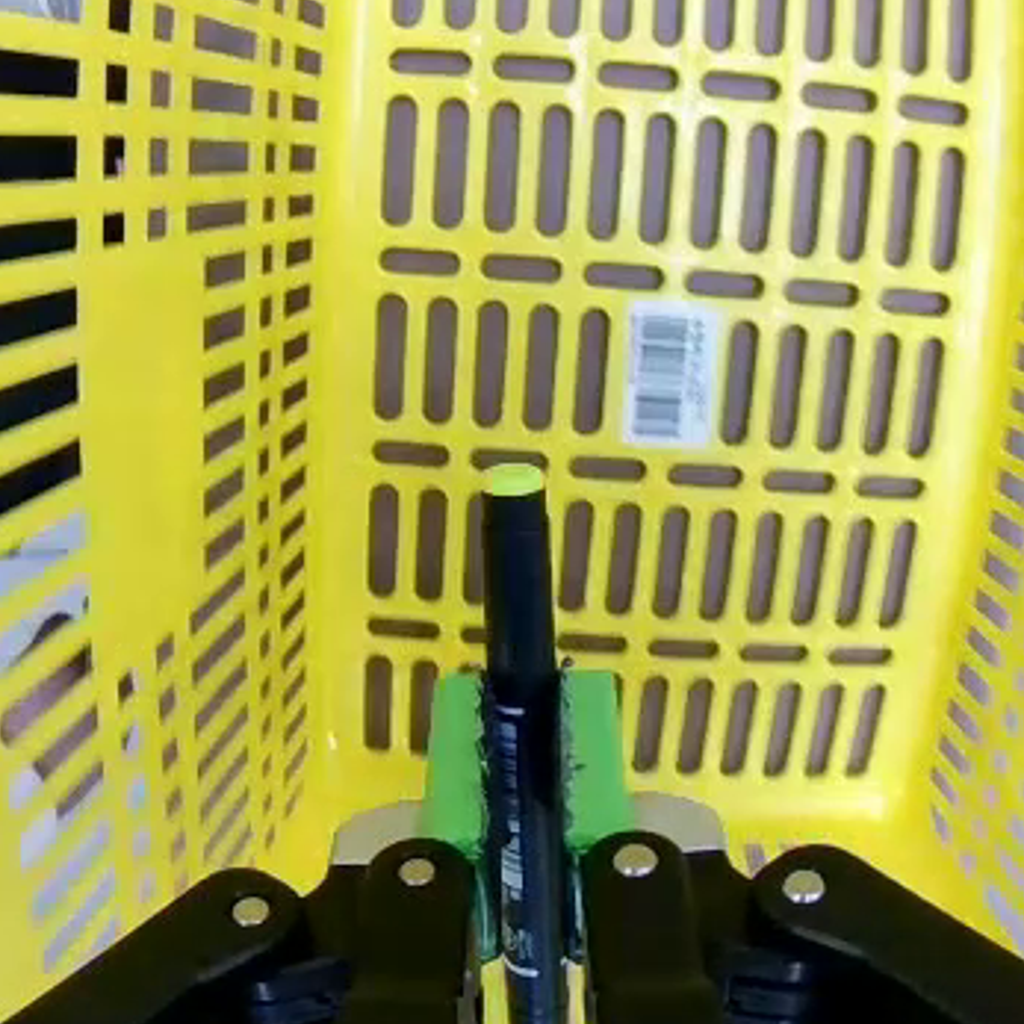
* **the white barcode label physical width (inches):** 1.0
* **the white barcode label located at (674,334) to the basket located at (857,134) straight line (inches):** 3.0
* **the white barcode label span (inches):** 1.5
